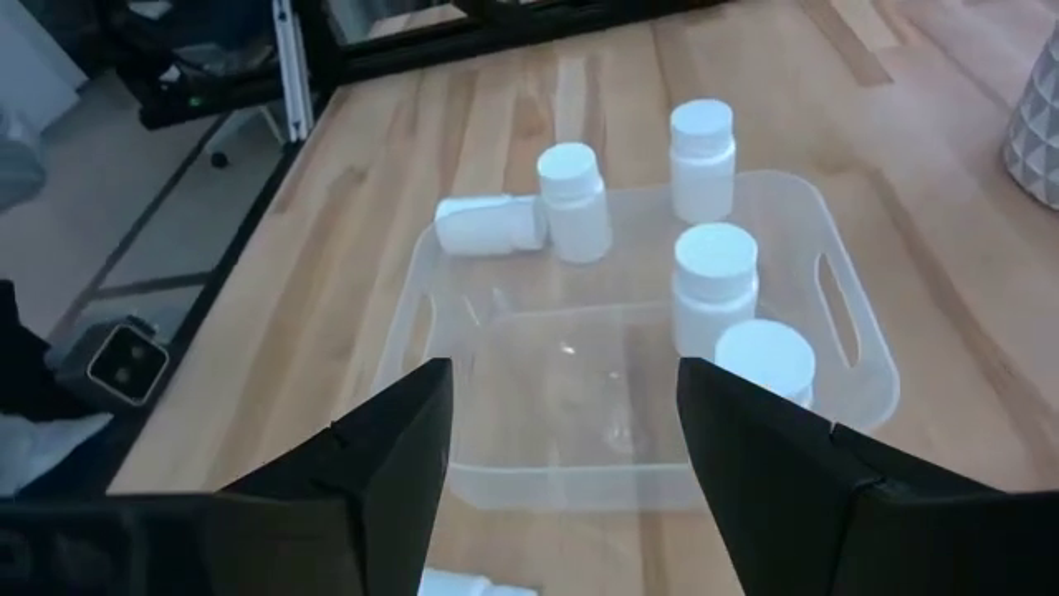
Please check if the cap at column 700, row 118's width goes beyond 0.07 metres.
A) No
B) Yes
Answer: A
